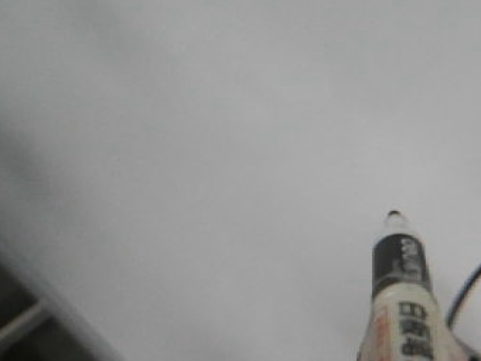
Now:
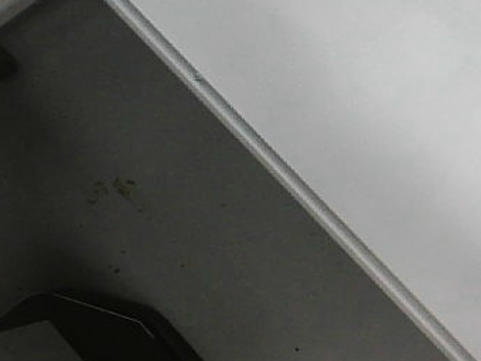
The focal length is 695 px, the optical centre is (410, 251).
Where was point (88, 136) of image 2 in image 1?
out of view
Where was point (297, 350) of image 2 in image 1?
out of view
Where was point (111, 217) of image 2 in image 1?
out of view
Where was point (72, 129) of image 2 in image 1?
out of view
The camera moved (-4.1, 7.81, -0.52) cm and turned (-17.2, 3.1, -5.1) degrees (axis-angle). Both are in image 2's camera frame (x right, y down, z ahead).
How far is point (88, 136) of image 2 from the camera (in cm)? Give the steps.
In image 1: out of view, so can't triangulate
Depth ~ 114.5 cm
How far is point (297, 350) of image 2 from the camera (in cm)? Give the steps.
In image 1: out of view, so can't triangulate
Depth ~ 110.9 cm
